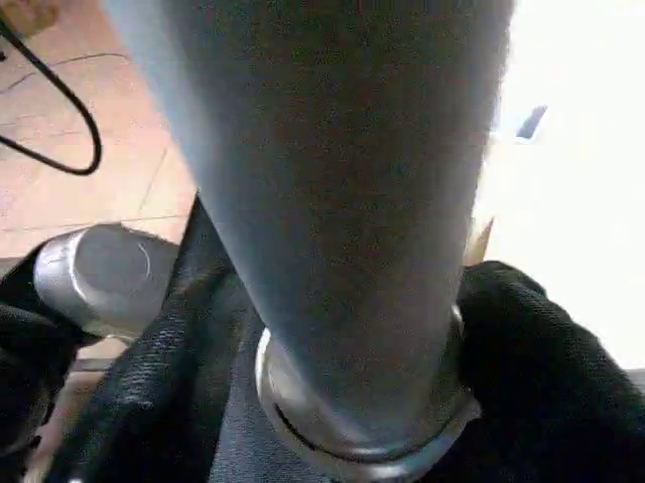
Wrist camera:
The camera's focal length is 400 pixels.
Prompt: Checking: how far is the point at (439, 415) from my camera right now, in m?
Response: 0.091

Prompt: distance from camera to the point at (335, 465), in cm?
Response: 9.2

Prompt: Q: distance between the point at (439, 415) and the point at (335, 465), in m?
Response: 0.027

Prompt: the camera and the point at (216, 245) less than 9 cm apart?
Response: no

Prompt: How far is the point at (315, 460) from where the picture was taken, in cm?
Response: 9.3

